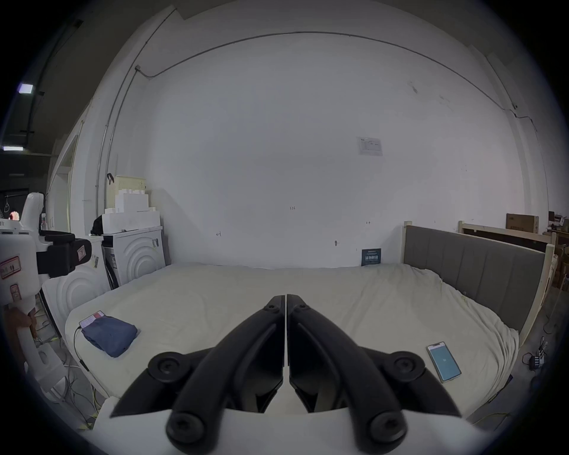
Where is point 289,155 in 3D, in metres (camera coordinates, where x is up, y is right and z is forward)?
(0.578, 0.037, 1.275)

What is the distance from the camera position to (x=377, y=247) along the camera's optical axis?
125.9 centimetres

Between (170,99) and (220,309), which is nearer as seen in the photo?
(220,309)

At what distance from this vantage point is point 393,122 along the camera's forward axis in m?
1.141

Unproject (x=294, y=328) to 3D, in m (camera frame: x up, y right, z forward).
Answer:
(-0.053, 0.005, 0.079)

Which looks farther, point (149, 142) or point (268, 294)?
point (149, 142)

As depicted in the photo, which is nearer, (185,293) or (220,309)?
(220,309)

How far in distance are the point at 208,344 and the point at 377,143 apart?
170.6 cm

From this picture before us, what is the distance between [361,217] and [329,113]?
36.86 inches

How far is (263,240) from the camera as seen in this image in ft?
4.426

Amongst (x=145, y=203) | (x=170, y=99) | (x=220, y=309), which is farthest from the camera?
(x=170, y=99)

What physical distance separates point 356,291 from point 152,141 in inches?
95.42

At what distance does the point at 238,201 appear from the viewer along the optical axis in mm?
1347

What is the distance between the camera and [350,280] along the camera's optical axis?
0.949 m

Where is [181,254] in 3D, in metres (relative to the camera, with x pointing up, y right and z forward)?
(-0.266, -1.009, 1.447)

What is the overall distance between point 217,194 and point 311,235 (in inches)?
34.02

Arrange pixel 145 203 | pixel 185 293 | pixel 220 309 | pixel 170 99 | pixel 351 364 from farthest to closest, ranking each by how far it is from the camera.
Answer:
pixel 170 99 → pixel 145 203 → pixel 185 293 → pixel 220 309 → pixel 351 364

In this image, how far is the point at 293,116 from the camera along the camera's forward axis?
123.8 cm

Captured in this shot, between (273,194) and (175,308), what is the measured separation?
103.4 centimetres

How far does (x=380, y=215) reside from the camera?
123.8 centimetres

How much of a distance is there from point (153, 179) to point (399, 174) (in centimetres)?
243.6

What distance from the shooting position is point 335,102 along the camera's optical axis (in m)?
1.186

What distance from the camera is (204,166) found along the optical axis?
1.353 metres
